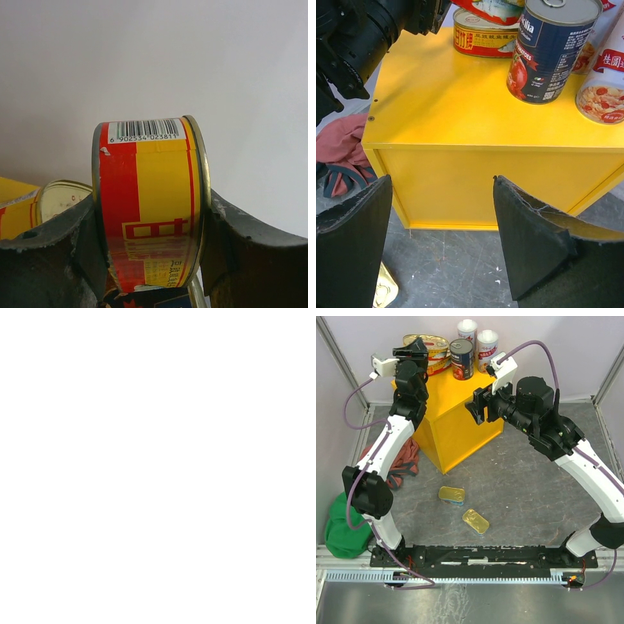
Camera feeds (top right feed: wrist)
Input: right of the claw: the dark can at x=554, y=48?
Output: Yes.
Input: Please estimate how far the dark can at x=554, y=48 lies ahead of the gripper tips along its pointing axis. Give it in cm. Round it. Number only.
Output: 16
